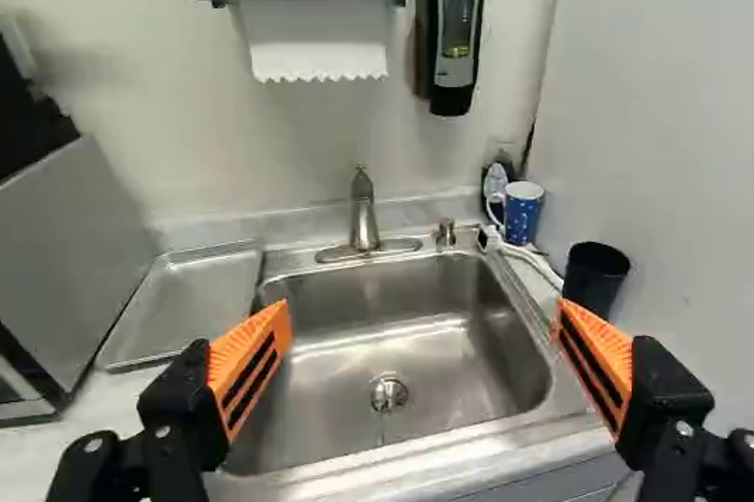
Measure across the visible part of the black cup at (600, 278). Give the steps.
Real span ~ 8.2 cm
Edges: (568, 265), (619, 287)
Span in pixels = sqrt((619 - 568)**2 + (287 - 265)**2) = 56 px
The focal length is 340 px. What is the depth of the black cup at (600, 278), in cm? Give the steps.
Depth = focal length * real span / span in pixels = 340 * 8.2 / 56 = 49.8 cm
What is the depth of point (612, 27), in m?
0.535
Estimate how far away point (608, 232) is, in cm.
59.5
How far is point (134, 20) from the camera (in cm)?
57.2
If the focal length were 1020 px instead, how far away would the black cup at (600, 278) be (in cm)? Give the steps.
Depth = focal length * real span / span in pixels = 1020 * 8.2 / 56 = 149.4 cm
